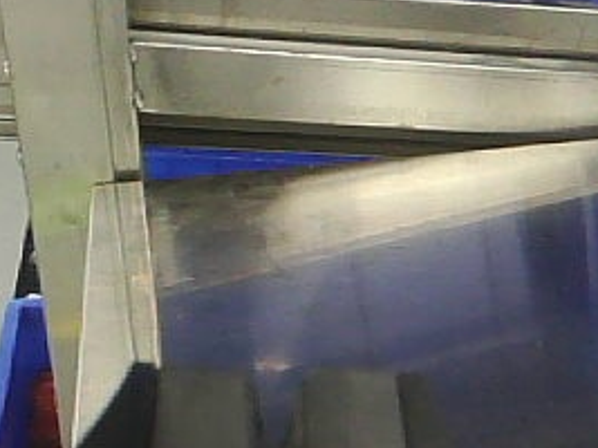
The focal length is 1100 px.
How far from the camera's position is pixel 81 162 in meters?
0.588

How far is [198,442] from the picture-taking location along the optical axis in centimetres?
9.7

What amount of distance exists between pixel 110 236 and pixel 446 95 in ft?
0.741

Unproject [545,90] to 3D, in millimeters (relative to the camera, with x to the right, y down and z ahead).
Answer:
(141, -77, 644)

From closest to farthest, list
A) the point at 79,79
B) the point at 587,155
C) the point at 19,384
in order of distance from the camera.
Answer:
the point at 79,79, the point at 587,155, the point at 19,384

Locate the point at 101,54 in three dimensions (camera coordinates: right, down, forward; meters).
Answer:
(-0.103, -0.088, 0.570)

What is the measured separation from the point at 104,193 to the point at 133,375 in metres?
0.471

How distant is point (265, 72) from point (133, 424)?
50.8 cm

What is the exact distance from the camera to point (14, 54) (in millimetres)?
563

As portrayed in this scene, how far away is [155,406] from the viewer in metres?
0.102

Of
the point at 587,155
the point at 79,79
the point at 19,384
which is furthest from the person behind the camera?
the point at 19,384

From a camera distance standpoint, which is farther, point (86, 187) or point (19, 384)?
point (19, 384)

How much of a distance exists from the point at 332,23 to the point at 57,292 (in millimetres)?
218

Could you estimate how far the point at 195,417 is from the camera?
0.101 metres

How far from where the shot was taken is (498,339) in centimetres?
42.3

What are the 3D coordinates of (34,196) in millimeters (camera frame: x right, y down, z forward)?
(-142, -15, 588)

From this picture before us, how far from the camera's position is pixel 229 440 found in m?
0.098

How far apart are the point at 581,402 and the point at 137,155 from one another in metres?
0.296

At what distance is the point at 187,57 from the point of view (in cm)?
58.5

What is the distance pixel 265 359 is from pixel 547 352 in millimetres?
104

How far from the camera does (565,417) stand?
37.2 centimetres

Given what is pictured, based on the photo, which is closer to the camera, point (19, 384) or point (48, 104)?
point (48, 104)
